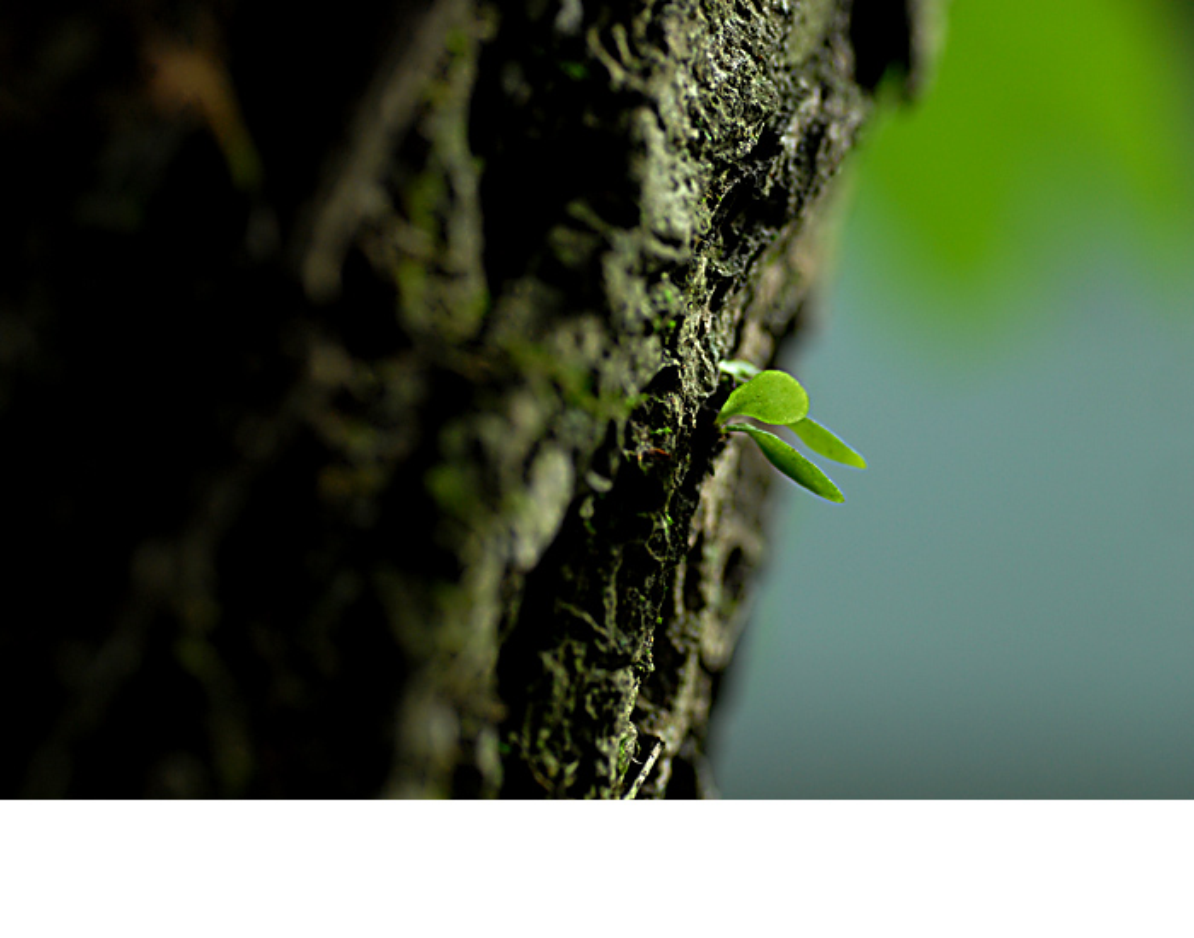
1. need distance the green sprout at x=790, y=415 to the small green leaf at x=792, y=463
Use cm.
0.6
